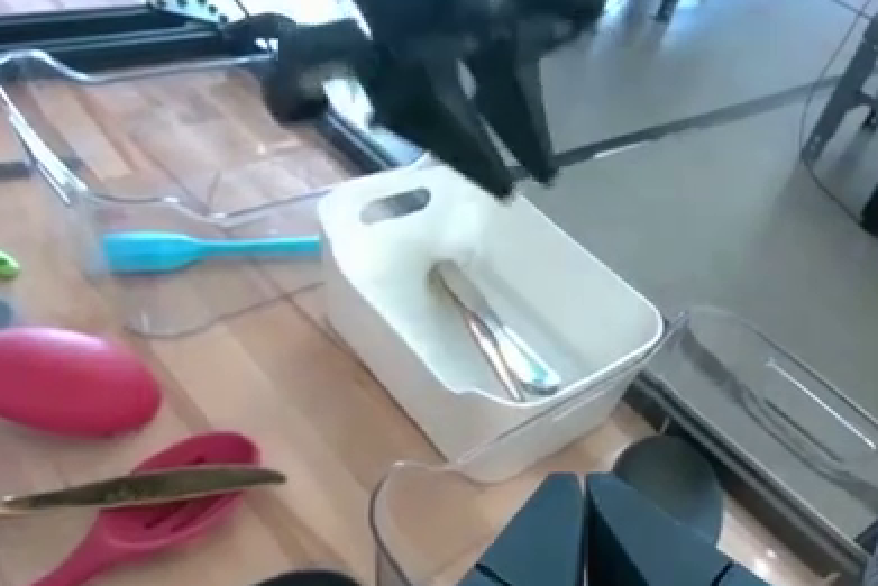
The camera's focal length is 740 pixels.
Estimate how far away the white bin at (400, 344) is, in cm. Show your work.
Real size ~ 21.3 cm
Edges: (325, 196), (598, 420)
Size in pixels = sqrt((598 - 325)**2 + (420 - 196)**2) = 353 px
Distance from the camera = focal length * real size / size in pixels = 740 * 21.3 / 353 = 44.7 cm
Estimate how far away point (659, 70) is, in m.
3.217
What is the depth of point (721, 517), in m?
0.435
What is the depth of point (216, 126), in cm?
61.2
